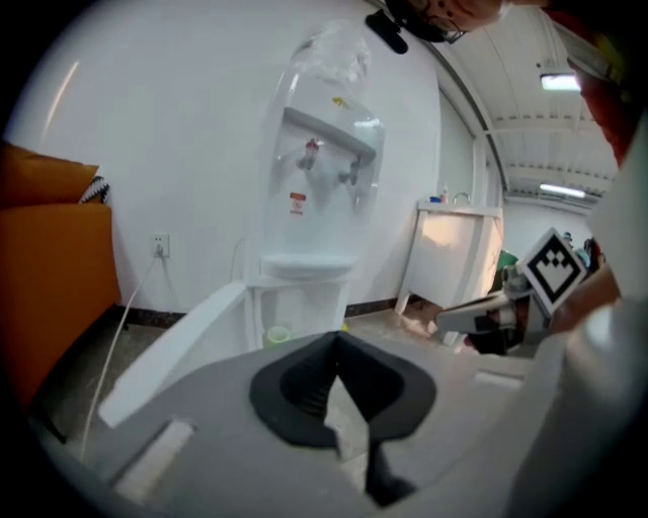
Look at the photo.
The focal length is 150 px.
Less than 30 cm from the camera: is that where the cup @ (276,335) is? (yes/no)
No

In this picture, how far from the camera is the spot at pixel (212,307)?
19.4 cm

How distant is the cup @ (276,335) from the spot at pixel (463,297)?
97.2 cm

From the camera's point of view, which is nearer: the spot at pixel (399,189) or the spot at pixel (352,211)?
The spot at pixel (352,211)

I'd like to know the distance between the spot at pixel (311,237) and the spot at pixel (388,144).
84.6 cm

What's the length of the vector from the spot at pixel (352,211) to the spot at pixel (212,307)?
36.6 cm

